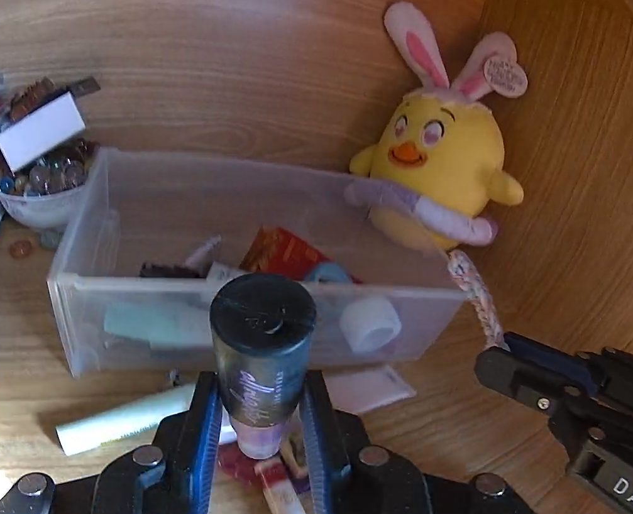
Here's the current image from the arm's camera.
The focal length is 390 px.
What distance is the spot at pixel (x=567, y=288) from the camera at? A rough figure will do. 35 centimeters
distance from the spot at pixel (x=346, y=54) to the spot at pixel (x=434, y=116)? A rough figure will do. 12 centimeters
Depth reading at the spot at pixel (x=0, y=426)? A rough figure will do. 14 centimeters
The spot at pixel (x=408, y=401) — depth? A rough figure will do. 26 centimeters
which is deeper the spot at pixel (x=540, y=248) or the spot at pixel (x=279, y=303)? the spot at pixel (x=540, y=248)
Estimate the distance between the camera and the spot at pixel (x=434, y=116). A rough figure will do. 36 centimeters
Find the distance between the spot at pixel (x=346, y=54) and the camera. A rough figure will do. 39 centimeters
